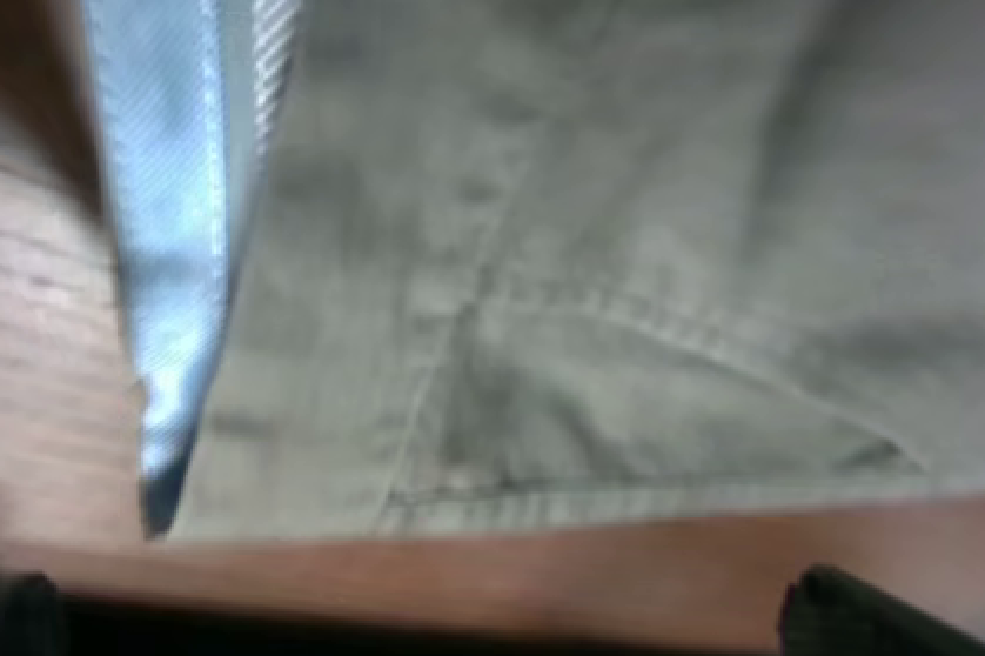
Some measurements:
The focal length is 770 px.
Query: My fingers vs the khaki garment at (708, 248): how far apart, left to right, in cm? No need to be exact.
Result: Just about 5 centimetres right.
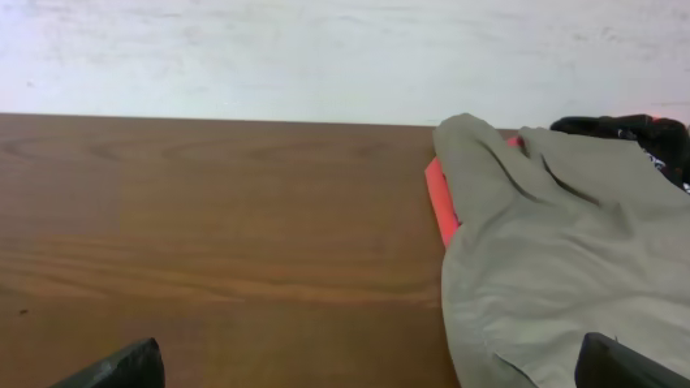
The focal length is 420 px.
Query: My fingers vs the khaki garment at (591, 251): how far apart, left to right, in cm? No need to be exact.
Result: Just about 18 centimetres right.
